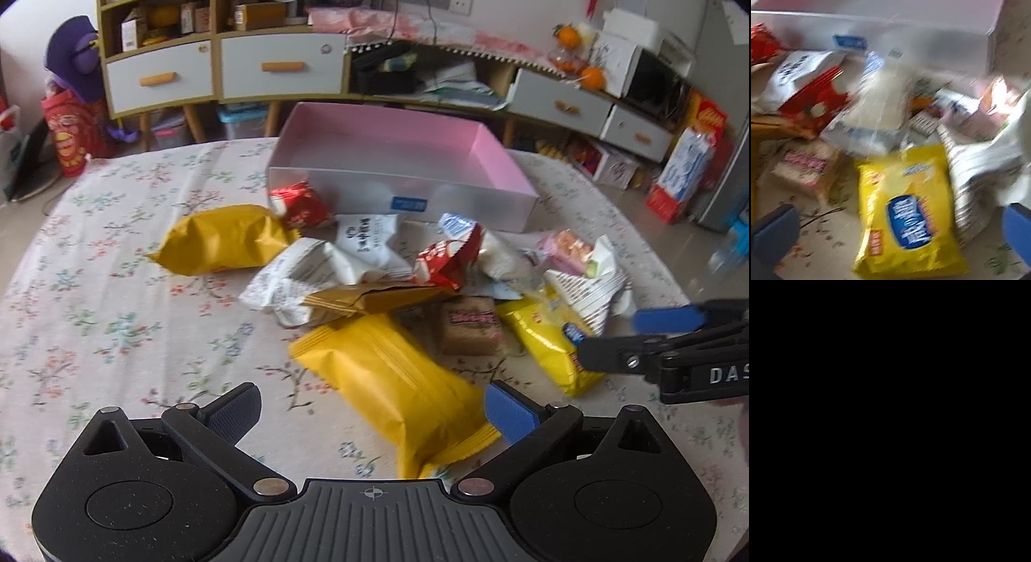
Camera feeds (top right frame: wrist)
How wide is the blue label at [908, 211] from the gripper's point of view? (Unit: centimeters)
2.1 cm or so.
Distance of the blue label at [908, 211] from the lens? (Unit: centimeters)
Roughly 19.3 cm from the viewpoint.
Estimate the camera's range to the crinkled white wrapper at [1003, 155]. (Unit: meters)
Maybe 0.173 m.
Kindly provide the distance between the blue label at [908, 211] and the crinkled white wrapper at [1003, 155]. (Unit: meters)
That's roughly 0.062 m.
